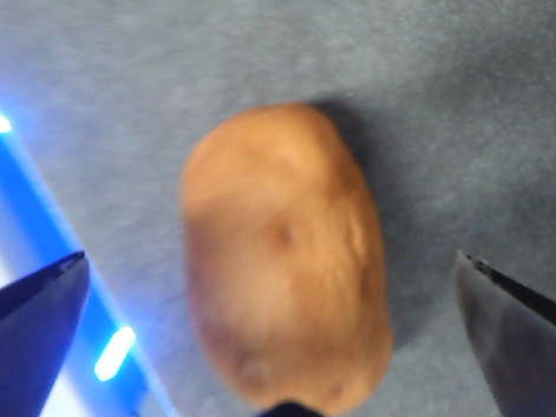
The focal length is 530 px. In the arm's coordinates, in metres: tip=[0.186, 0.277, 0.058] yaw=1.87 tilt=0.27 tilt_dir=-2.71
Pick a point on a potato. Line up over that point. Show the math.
Potato: at (286, 254)
Where the gripper would land: (283, 260)
Error right in the picture ≈ 0.001 m
Error up in the picture ≈ 0.002 m
Picture right, in the arm's axes = (cos(yaw), sin(yaw)) = (cos(1.87), sin(1.87)) = (-0.295, 0.956)
Picture up, in the arm's axes = (-sin(yaw), cos(yaw)) = (-0.956, -0.295)
Move = error right · picture right + error up · picture up = 0.001 · (-0.295, 0.956) + 0.002 · (-0.956, -0.295) = (-0.002, 0.000) m
Target = tip + move = (0.186, 0.277) + (-0.002, 0.000) = (0.184, 0.277) m
Distance to move = √((-0.002)² + 0.000²) = 0.002 m
Lined up before moving (within 0.02 m)? 0.002 < 0.02, so yes
